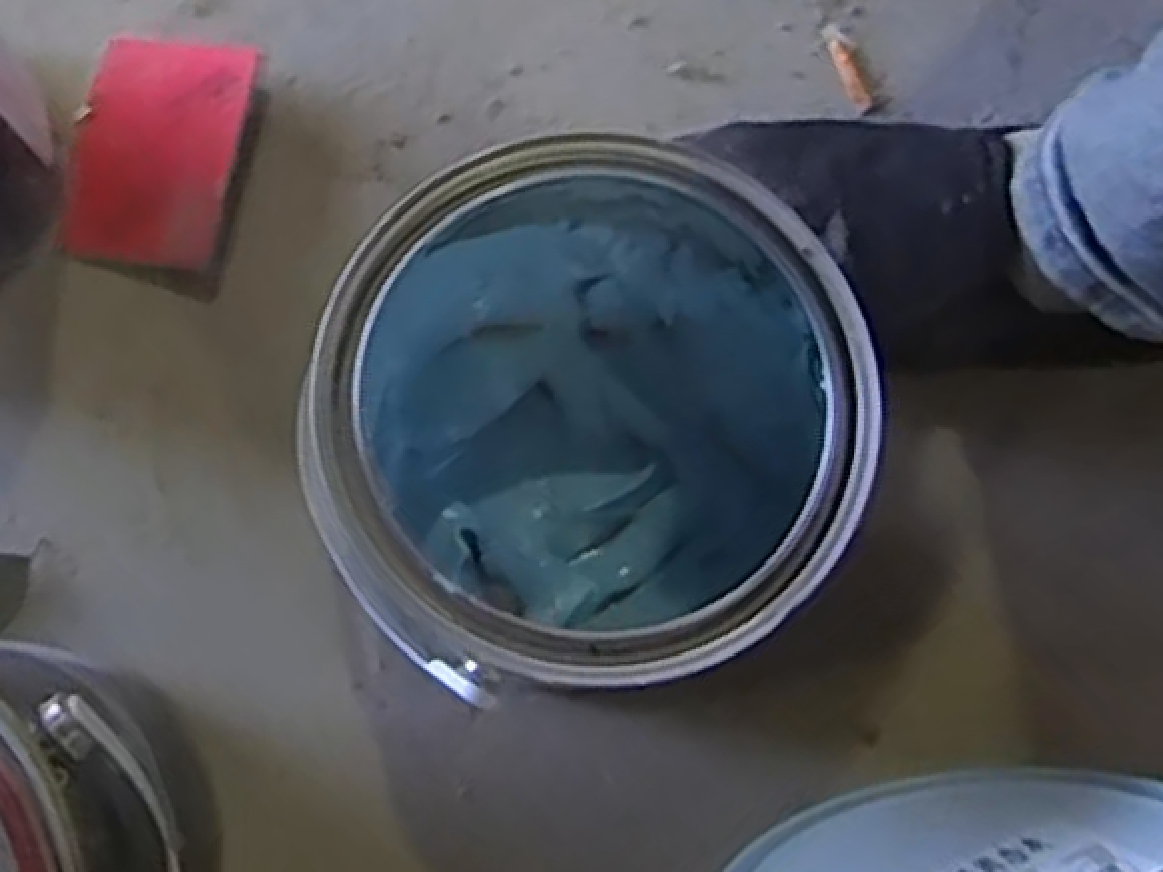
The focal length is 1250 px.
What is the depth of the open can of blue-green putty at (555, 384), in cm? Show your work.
Endpoints: (296, 417), (884, 417)
Actual span ~ 19.9 cm
Apparent span = 884 - 296 = 588 px
Distance from the camera = focal length * actual span / apparent span = 1250 * 19.9 / 588 = 42.3 cm
